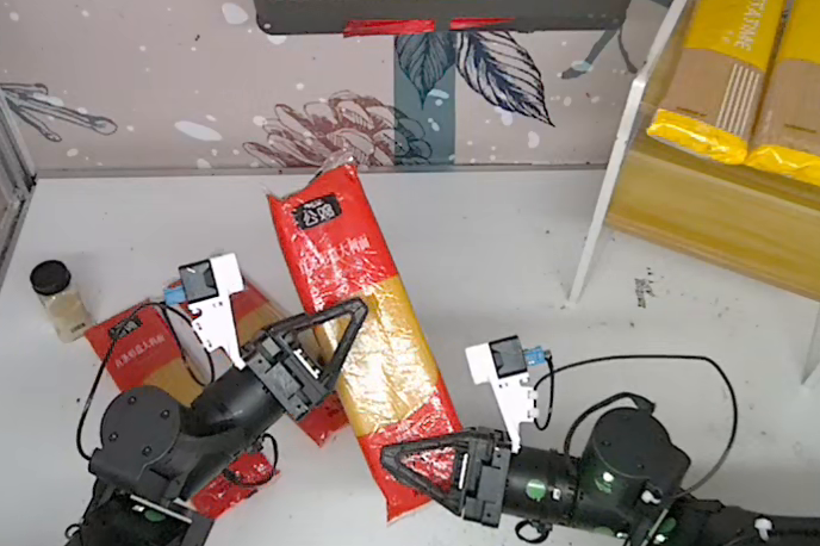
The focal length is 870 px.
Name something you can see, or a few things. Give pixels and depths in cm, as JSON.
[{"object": "wooden two-tier shelf", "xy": [739, 216], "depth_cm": 98.9}, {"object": "spice jar black lid", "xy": [49, 278], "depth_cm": 100.1}]
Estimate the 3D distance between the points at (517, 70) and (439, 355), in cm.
57.4
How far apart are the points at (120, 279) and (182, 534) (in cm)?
54.6
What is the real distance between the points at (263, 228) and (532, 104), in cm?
59.8
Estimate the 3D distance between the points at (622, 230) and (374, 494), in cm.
43.1
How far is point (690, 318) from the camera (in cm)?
107.9
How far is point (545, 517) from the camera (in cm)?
68.5
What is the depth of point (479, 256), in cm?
114.5
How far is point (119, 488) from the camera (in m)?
0.581
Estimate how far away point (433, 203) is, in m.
1.270
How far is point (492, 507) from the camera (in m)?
0.660
